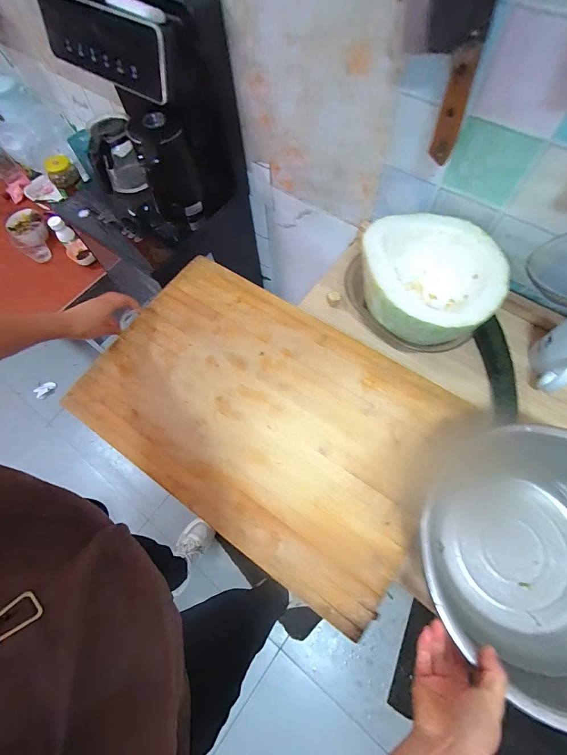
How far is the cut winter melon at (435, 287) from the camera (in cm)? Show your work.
Opposite edges: (362, 279), (510, 279)
Physical size ≈ 23.2 cm
Size in the image = 510 - 362 = 148 px
Focal length ≈ 330 px
Depth = focal length · physical size / size in the image = 330 · 23.2 / 148 = 51.7 cm
